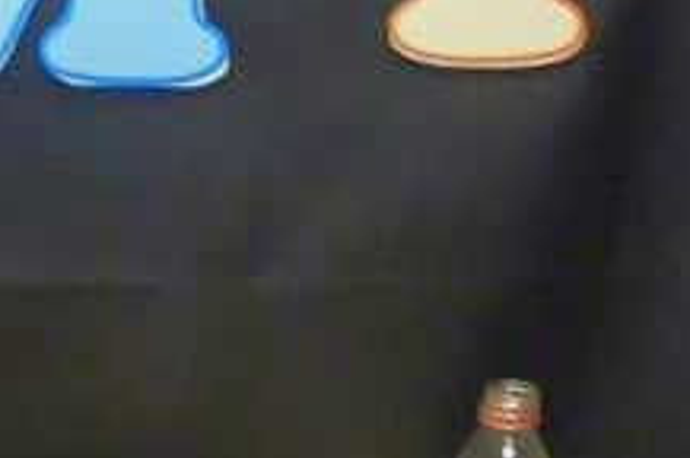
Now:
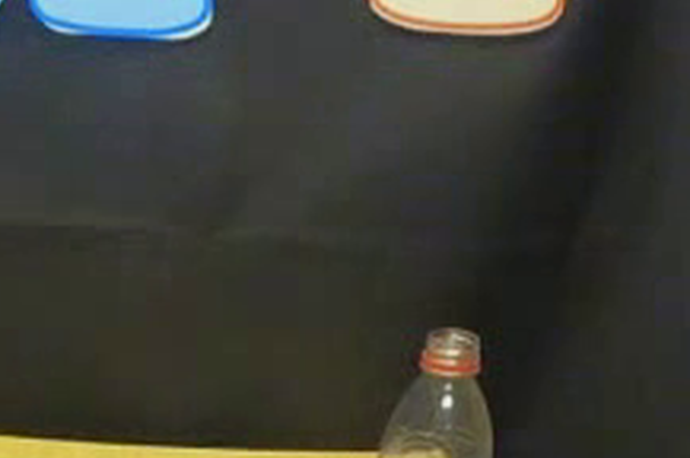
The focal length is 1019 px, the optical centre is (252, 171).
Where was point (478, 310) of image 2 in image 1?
[515, 348]
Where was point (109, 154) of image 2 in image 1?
[131, 204]
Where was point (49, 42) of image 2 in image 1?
[61, 95]
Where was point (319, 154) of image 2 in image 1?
[345, 195]
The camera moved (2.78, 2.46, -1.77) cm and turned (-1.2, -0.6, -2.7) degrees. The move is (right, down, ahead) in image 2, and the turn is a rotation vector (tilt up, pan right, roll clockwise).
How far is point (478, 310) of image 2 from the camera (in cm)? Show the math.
In image 1: (515, 348)
Lens distortion: too large to triangulate
Estimated depth ≈ 87.6 cm
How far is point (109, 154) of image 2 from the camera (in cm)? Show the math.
In image 1: (131, 204)
Lens distortion: small
Without the rotation = (131, 204) rotated by (1.2, 0.6, 2.7) degrees = (141, 177)
Parallax in x = 141 - 109 = 32 px
Pixels from centre = 141 - 252 = -111 px
Depth = (focal length * move right - pixels from centre * move ahead) / parallax = (1019 * 2.78 - (-111) * (-1.77)) / 32 = (2832.82 - 196.47) / 32 = 2636.35 / 32 = 82.4 cm
